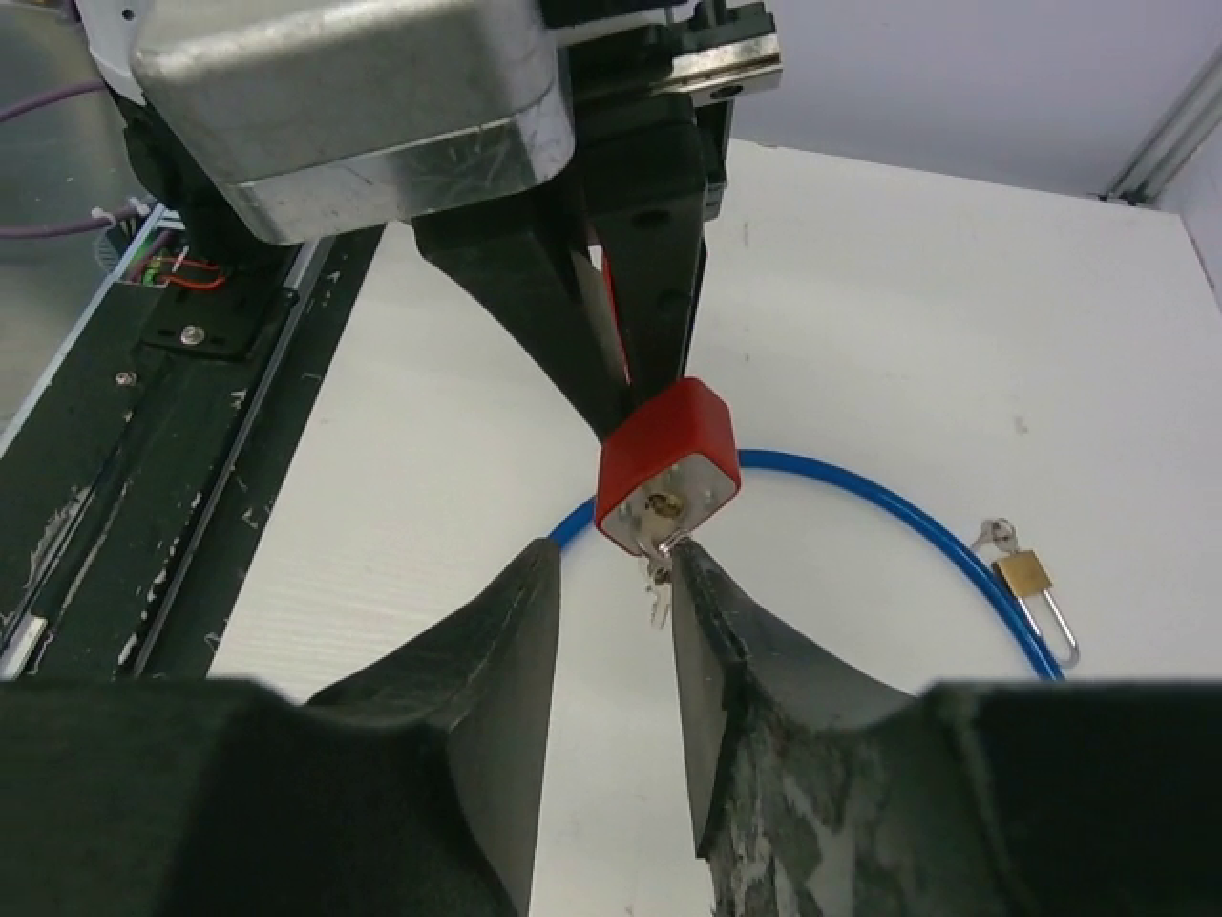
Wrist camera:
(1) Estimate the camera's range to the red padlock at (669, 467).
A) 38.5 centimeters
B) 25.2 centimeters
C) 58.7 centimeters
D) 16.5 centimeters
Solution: D
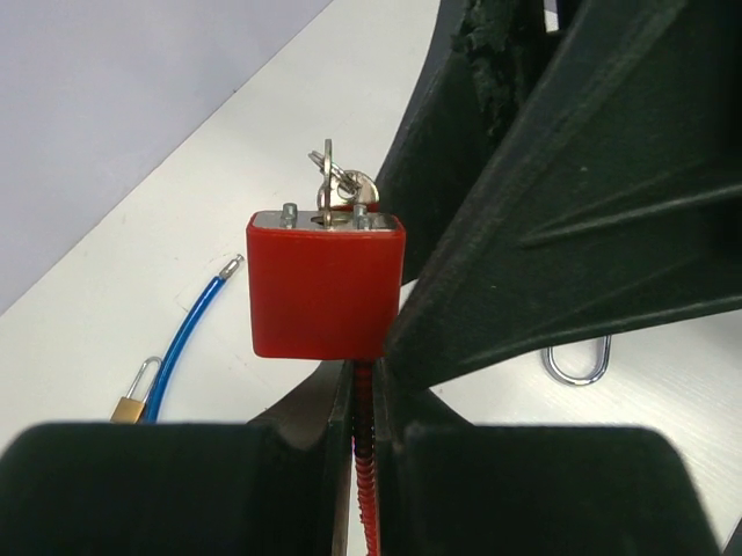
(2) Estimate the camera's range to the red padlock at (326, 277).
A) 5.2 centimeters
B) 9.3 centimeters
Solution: B
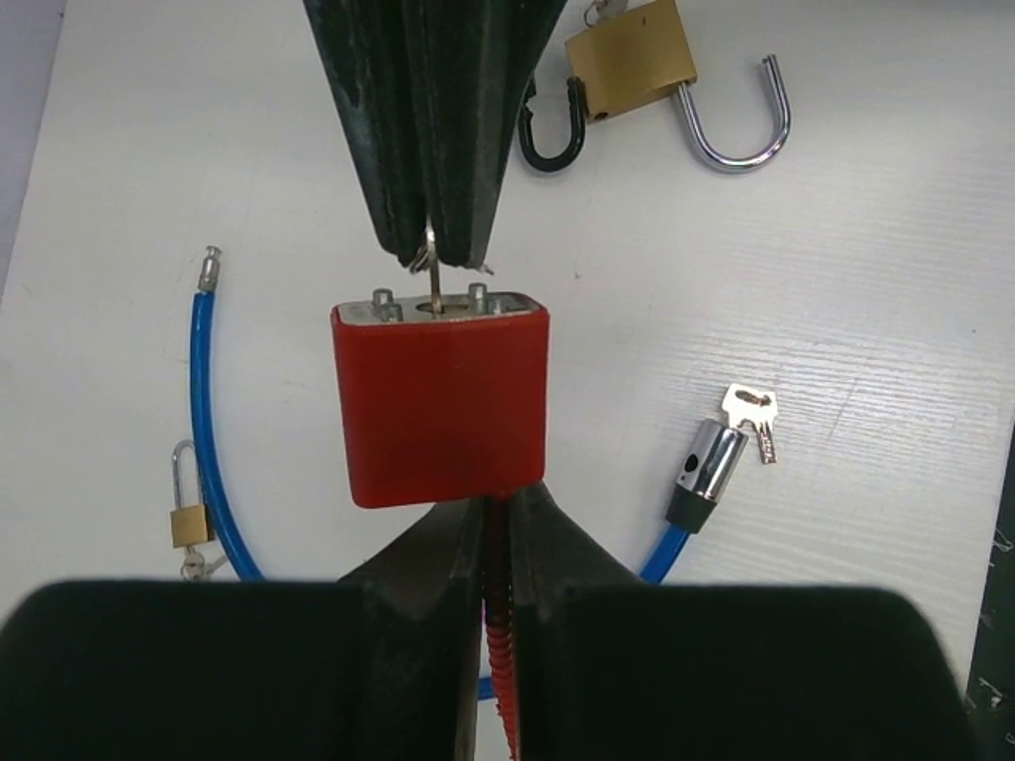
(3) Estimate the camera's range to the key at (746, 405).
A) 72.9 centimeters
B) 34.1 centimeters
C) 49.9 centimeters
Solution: B
